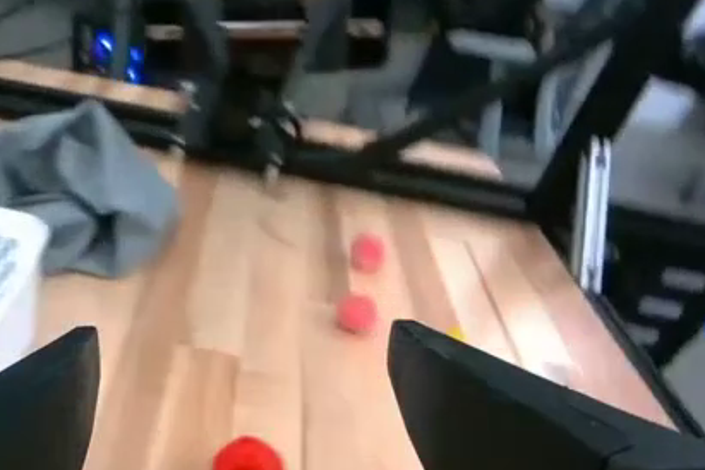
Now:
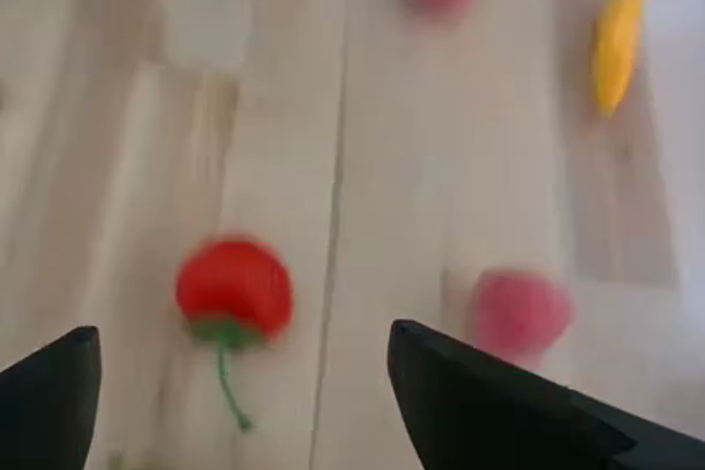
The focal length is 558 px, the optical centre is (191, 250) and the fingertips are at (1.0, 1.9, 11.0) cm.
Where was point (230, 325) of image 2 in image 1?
out of view
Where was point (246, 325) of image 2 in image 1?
out of view
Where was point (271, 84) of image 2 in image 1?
[259, 362]
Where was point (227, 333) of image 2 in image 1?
out of view
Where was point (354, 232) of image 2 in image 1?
[317, 454]
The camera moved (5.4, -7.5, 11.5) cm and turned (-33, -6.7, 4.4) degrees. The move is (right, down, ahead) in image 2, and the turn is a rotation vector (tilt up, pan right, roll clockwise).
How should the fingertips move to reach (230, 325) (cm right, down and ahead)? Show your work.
Match in image 1: out of view, so can't triangulate
Depth ≈ 17.6 cm
Right of the camera = (x − centre x) × depth / focal length = (230 − 191) × 17.6 / 558 = 1.2 cm
Down from the camera = (y − centre y) × depth / focal length = (325 − 250) × 17.6 / 558 = 2.4 cm
Offset = (right, down, depth) − fingertips = (1.2, 2.4, 17.6) − (1.0, 1.9, 11.0) = (0.2, 0.5, 6.6) cm
Would the fingertips close on that exact spot? no
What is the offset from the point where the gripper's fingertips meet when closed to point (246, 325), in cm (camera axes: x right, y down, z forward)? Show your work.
Match in image 1: out of view, so can't triangulate
Depth ≈ 17.5 cm
Right of the camera = (x − centre x) × depth / focal length = (246 − 191) × 17.5 / 558 = 1.7 cm
Down from the camera = (y − centre y) × depth / focal length = (325 − 250) × 17.5 / 558 = 2.4 cm
Offset = (right, down, depth) − fingertips = (1.7, 2.4, 17.5) − (1.0, 1.9, 11.0) = (0.7, 0.5, 6.5) cm
Would the fingertips close on that exact spot? no
